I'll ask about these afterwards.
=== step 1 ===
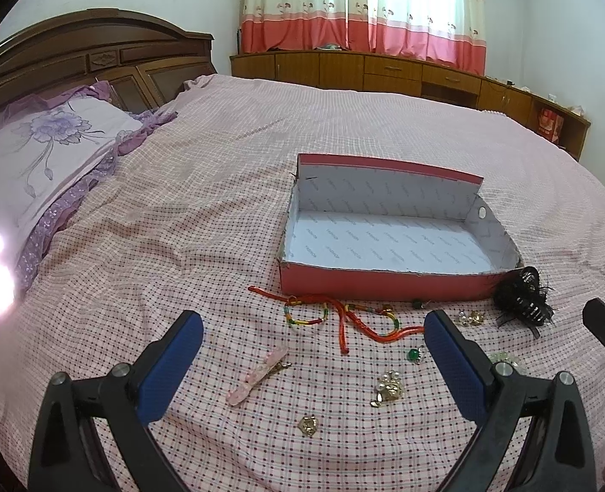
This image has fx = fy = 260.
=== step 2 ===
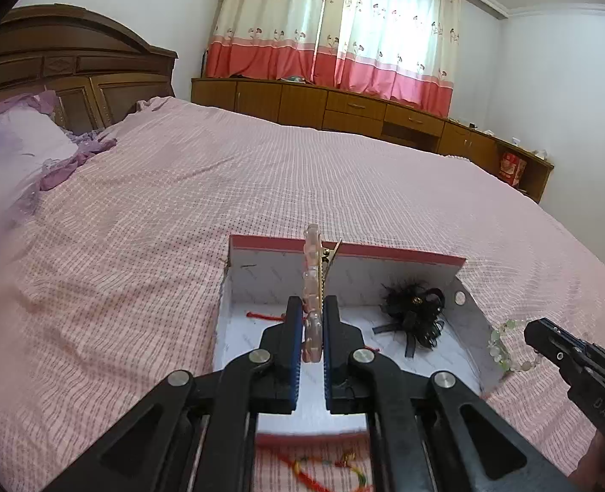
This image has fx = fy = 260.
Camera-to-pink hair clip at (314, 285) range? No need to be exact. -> 0.11 m.
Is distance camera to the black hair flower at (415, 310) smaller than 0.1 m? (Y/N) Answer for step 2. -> N.
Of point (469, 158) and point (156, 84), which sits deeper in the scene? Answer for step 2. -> Point (469, 158).
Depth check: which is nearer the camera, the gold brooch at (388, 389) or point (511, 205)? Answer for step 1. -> The gold brooch at (388, 389).
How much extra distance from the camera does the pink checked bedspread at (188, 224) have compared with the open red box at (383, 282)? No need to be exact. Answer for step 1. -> 0.09 m.
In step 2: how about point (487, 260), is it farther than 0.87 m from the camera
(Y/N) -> N.
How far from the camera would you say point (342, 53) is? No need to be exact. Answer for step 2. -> 1.89 m.
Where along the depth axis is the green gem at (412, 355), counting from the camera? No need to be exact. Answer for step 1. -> 0.20 m.
